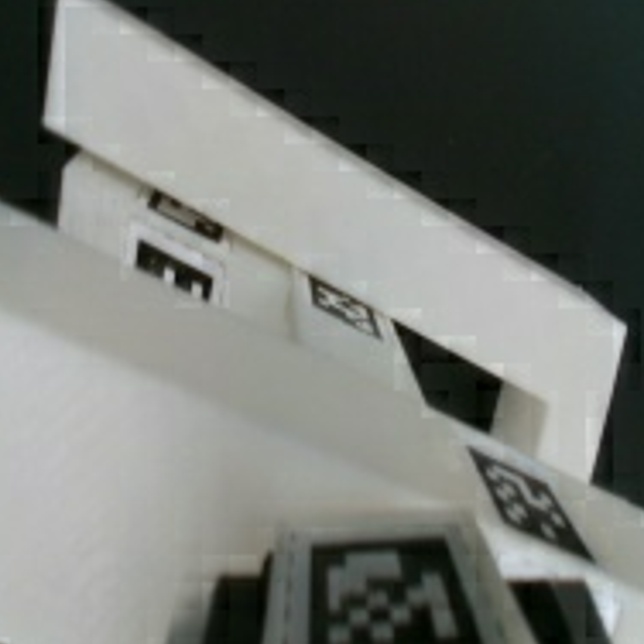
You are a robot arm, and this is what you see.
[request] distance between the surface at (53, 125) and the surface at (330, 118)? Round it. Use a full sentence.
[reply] The direct distance between the surface at (53, 125) and the surface at (330, 118) works out to 0.08 m.
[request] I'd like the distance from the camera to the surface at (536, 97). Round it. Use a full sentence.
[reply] Judging by eye, the surface at (536, 97) is 0.18 m from the camera.
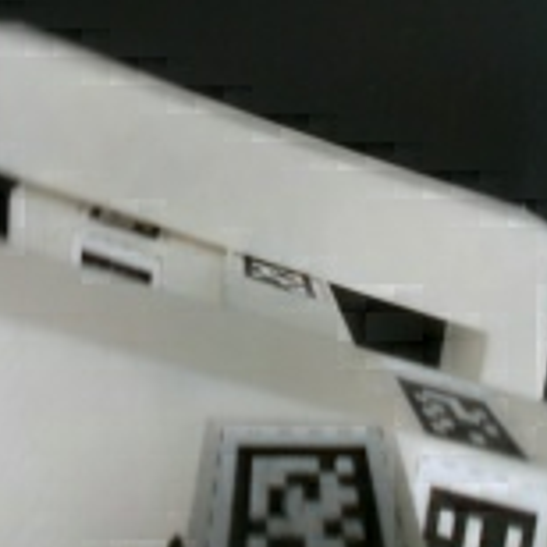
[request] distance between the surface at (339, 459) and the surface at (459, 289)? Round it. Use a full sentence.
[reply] The direct distance between the surface at (339, 459) and the surface at (459, 289) works out to 0.10 m.
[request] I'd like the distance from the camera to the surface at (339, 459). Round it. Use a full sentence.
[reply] Judging by eye, the surface at (339, 459) is 0.08 m from the camera.
